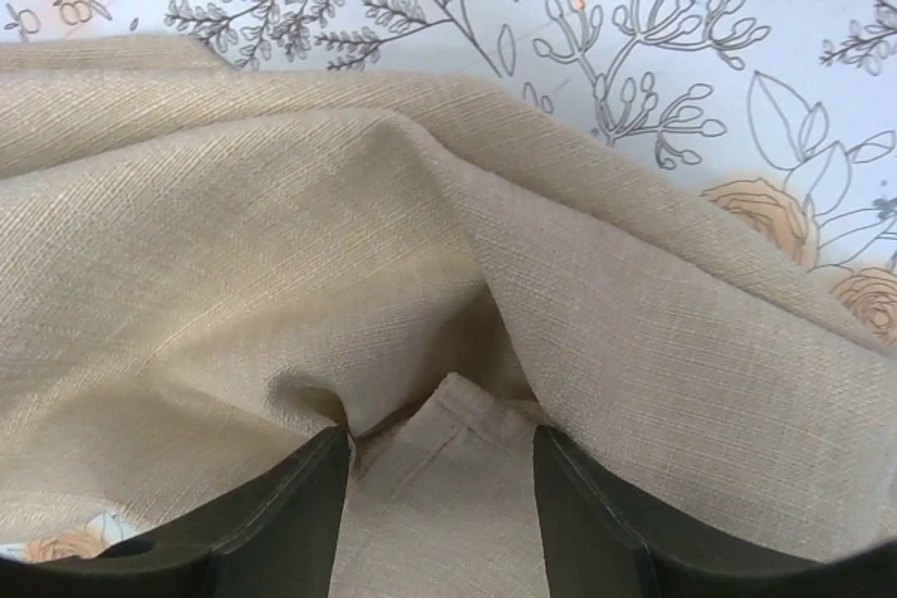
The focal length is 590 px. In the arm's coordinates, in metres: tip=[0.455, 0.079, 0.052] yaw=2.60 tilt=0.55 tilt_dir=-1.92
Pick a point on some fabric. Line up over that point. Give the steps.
Fabric: pixel (178, 316)
Spot straight below the gripper: (443, 424)
Error right in the image ≈ -0.069 m
Error up in the image ≈ 0.028 m
Image right, in the arm's axes = (cos(yaw), sin(yaw)) = (cos(2.60), sin(2.60)) = (-0.857, 0.516)
Image up, in the arm's axes = (-sin(yaw), cos(yaw)) = (-0.516, -0.857)
Move = error right × image right + error up × image up = -0.069 × (-0.857, 0.516) + 0.028 × (-0.516, -0.857) = (0.045, -0.060) m
Goal = tip + move = (0.455, 0.079) + (0.045, -0.060) = (0.500, 0.019) m
Length of the move = √(0.045² + (-0.060)²) = 0.075 m
Lined up before moving (within 0.02 m)? 0.075 ≥ 0.02, so no
